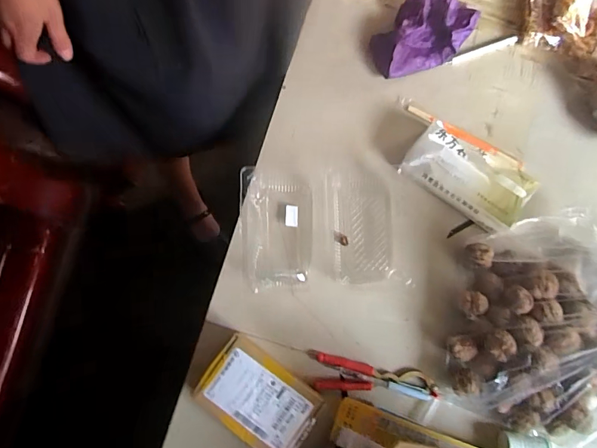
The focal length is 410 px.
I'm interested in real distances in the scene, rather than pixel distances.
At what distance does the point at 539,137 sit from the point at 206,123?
52.6 cm

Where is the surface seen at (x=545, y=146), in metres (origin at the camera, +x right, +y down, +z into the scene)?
(0.386, -0.121, 0.636)

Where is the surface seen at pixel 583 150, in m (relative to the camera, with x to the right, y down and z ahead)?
(0.453, -0.117, 0.648)

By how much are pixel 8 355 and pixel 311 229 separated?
22.41 inches

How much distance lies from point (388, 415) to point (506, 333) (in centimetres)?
18.9

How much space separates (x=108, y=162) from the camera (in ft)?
2.758

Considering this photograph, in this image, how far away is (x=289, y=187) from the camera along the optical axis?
2.043 ft

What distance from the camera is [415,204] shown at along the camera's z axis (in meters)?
0.618

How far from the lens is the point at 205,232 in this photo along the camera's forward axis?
96.1 centimetres

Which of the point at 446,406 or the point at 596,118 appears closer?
the point at 446,406

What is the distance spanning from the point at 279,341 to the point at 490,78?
0.535 metres

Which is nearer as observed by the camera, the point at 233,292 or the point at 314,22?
the point at 233,292

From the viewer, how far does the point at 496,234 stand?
584 millimetres

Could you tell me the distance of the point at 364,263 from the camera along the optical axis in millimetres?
602

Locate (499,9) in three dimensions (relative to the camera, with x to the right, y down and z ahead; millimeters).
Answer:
(341, -363, 692)

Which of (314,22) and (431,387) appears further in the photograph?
(314,22)

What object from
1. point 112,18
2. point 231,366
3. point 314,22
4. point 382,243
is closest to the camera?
point 112,18

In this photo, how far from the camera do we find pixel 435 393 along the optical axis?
1.823 feet

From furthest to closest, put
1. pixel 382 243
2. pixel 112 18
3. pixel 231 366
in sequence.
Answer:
pixel 382 243 → pixel 231 366 → pixel 112 18

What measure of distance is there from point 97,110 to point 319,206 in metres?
0.505

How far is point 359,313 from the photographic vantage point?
1.944 feet

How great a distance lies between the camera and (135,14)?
0.478 m

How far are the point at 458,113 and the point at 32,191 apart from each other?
758 mm
